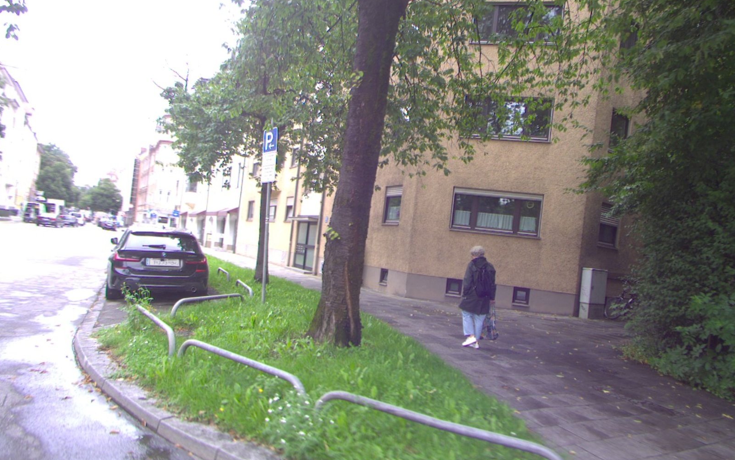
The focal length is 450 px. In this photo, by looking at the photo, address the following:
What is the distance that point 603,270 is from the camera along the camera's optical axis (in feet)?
41.8

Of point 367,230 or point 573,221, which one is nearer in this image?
point 367,230

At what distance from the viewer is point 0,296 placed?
8.02 meters

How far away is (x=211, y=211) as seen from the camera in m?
38.6

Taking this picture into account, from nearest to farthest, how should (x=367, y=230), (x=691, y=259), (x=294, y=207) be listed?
(x=367, y=230) → (x=691, y=259) → (x=294, y=207)

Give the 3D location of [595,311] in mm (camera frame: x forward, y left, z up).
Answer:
(12576, -6562, -2244)

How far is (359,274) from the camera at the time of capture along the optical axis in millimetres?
5417

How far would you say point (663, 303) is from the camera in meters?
7.27

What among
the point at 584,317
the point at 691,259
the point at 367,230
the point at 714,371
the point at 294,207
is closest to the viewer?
the point at 367,230

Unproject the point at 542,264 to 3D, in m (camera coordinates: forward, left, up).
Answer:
(13.04, -5.15, -0.96)

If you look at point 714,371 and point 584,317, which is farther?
point 584,317

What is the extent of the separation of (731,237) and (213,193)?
133 ft

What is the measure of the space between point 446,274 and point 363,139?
30.2ft

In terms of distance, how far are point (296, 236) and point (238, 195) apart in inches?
496

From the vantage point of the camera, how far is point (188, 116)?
1162cm

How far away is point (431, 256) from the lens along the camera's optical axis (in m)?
14.0

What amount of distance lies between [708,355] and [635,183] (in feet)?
12.4

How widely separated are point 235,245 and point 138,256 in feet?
80.3

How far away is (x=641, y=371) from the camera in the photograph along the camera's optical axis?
672cm

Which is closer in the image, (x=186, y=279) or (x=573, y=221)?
(x=186, y=279)

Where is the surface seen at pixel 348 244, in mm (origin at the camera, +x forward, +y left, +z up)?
(5274, 218, -164)

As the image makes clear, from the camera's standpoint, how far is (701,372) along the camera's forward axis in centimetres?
623

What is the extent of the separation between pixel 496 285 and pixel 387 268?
7.93 metres
